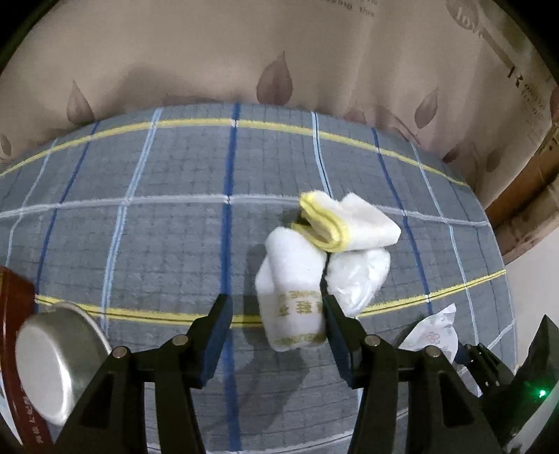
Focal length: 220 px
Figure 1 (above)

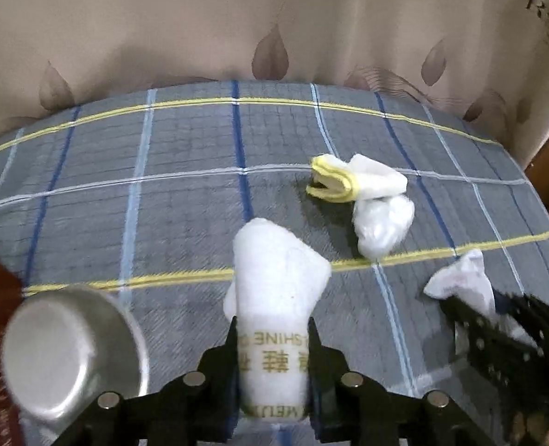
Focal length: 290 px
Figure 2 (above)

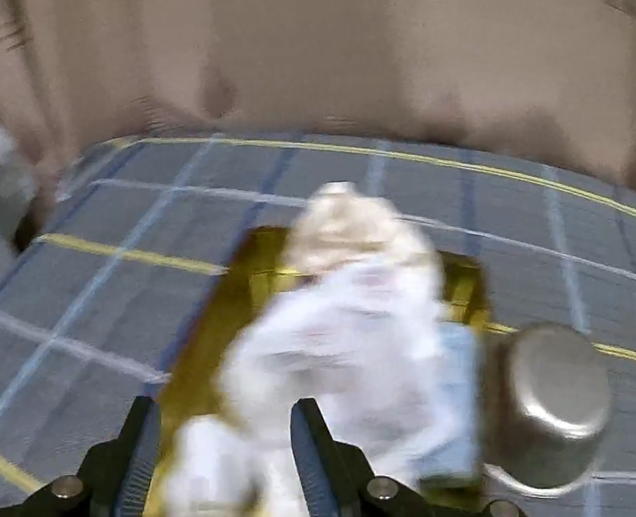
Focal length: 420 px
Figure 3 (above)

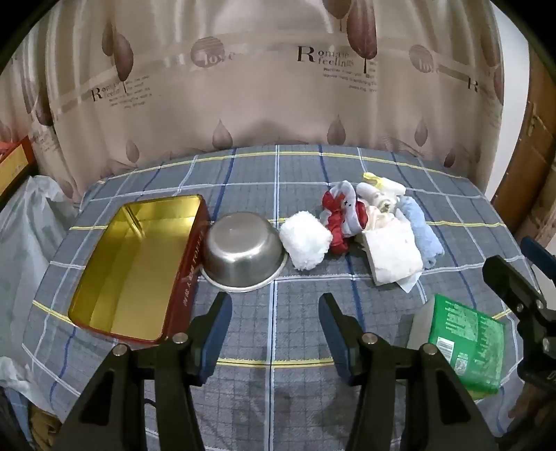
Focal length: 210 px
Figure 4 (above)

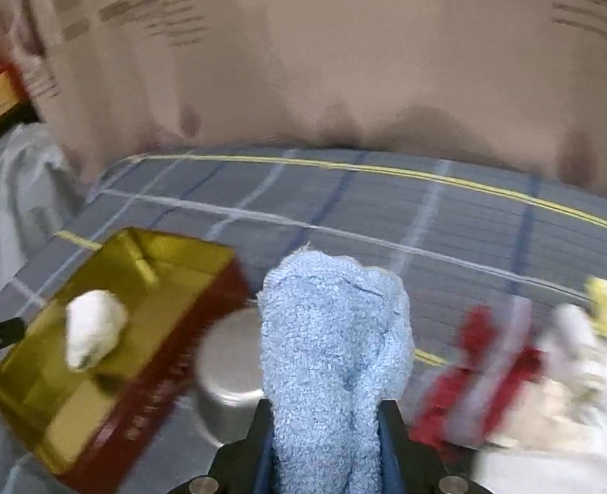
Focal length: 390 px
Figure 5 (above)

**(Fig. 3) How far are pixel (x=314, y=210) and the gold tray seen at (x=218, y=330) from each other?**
0.100 metres

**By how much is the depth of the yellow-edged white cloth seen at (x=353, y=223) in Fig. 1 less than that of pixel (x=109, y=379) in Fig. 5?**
0.174 metres

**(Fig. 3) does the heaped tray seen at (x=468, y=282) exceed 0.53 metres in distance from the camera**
nope

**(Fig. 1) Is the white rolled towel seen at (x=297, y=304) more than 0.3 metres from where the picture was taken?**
nope

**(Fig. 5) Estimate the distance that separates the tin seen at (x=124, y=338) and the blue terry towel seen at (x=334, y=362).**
0.303 metres

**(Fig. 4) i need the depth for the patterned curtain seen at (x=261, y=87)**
0.387 metres

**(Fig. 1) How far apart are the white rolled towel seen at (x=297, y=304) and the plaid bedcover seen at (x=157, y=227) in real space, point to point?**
0.135 metres

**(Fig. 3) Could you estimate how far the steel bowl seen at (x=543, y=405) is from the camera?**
0.210 metres

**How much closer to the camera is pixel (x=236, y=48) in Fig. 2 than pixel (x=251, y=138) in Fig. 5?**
0.269 metres

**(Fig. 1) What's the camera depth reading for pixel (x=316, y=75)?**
0.209 metres

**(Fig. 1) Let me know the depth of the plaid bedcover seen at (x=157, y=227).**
0.167 metres

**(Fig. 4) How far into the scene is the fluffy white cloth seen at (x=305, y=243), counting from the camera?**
0.255 metres

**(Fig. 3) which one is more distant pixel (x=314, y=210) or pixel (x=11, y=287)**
pixel (x=11, y=287)

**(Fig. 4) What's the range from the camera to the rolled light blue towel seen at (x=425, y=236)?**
0.248 metres

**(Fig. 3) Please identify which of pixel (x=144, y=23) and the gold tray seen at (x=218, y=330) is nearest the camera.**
the gold tray seen at (x=218, y=330)

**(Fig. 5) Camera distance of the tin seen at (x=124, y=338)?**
0.344 metres

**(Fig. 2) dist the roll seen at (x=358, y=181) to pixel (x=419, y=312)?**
0.123 metres

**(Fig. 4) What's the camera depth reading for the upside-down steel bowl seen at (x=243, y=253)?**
0.254 metres

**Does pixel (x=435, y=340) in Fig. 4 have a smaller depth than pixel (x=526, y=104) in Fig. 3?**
yep

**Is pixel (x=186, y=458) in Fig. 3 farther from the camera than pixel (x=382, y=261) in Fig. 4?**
nope

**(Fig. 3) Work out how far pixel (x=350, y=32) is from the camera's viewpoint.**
0.409 metres

